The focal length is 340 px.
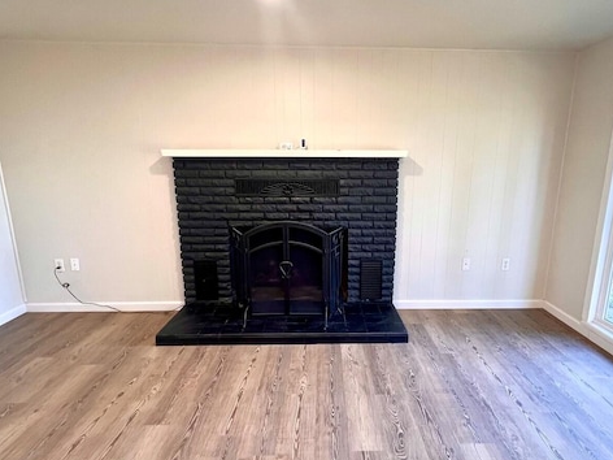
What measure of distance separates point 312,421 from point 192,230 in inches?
71.5

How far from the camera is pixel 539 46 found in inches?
98.0

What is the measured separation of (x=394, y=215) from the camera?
9.32 ft

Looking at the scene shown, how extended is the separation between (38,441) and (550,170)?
12.7 feet

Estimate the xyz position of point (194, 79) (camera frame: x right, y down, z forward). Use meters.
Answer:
(-0.88, -1.20, 2.77)

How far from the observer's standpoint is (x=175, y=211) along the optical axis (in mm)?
2975

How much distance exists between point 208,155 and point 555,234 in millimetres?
3044

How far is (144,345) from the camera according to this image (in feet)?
8.53

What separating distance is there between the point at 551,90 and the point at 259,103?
2.40 meters

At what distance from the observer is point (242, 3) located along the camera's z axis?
1.96 metres

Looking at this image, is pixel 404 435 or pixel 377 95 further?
pixel 377 95

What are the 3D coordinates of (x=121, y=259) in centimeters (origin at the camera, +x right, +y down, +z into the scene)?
(-159, 25, 307)

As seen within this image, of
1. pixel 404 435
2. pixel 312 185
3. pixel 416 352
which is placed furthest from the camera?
pixel 312 185

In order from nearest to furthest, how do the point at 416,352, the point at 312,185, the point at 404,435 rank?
the point at 404,435
the point at 416,352
the point at 312,185

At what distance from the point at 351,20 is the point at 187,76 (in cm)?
138

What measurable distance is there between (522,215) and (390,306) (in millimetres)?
1422

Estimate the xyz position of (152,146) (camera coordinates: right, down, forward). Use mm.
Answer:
(-1247, -691, 2882)

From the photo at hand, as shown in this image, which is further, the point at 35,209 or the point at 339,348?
the point at 35,209

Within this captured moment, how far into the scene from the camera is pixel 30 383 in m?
2.20

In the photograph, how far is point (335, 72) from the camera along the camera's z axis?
271cm

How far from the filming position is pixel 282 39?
2571 millimetres

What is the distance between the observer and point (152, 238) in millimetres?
3033
